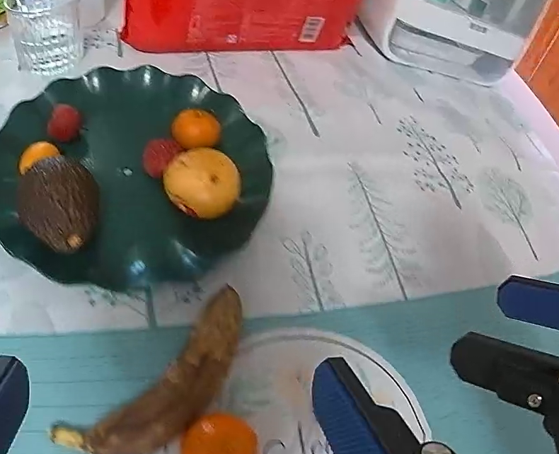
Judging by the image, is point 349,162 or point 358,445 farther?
point 349,162

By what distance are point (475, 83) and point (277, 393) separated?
22.34 inches

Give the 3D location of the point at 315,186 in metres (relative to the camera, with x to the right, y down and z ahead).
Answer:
(0.034, -0.037, 0.399)

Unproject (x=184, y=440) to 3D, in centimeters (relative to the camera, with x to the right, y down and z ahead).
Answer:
(-5.0, 12.4, 22.6)

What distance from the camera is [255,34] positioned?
0.475 meters

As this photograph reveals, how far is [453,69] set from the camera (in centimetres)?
59.6

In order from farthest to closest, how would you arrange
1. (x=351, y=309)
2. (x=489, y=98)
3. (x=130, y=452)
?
1. (x=489, y=98)
2. (x=351, y=309)
3. (x=130, y=452)

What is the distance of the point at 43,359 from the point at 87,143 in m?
0.194

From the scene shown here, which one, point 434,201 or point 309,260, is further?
point 434,201

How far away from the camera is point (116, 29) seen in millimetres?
475

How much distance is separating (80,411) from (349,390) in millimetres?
213

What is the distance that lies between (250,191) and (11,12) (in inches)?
11.66

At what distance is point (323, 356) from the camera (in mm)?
310

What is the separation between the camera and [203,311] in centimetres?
28.2

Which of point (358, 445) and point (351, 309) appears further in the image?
point (351, 309)

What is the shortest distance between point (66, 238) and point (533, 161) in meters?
0.596

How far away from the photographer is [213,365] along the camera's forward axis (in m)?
0.253

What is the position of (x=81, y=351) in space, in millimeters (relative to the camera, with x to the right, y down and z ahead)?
(-130, 85, 261)

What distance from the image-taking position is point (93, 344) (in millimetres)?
267

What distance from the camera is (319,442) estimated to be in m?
0.273

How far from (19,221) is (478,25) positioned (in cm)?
58.4

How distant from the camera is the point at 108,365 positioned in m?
0.262

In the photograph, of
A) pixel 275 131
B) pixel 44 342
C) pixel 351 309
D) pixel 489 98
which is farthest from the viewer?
pixel 489 98
